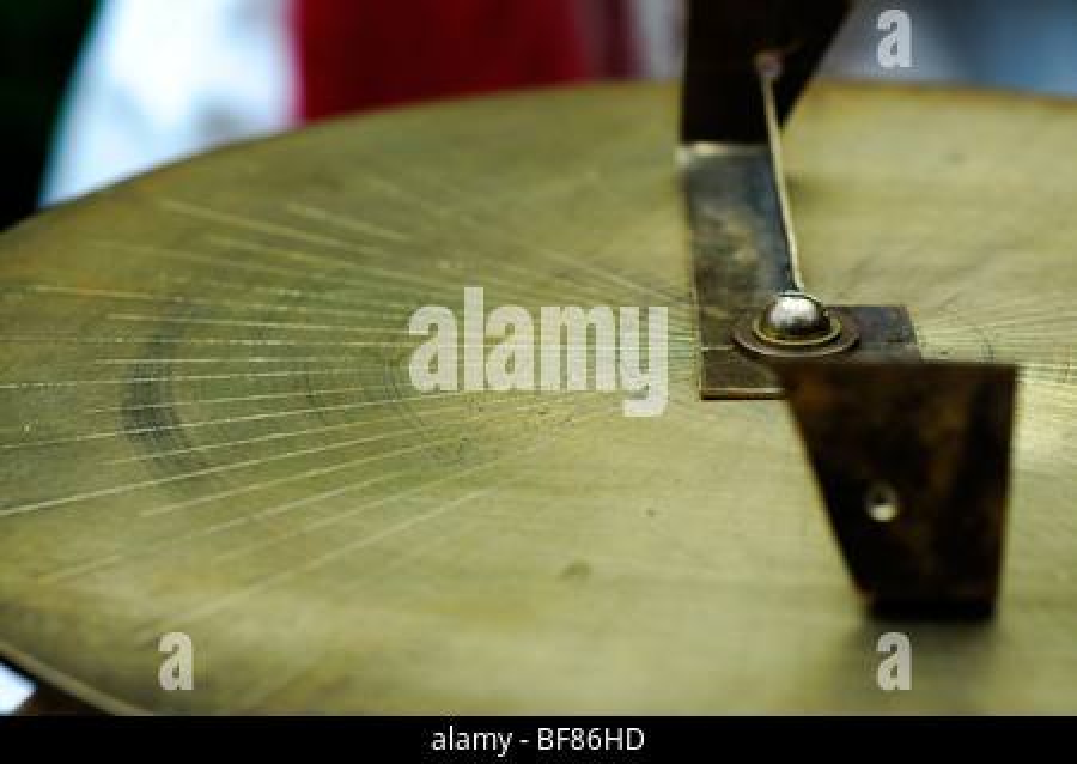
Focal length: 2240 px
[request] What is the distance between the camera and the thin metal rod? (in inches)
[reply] 13.5
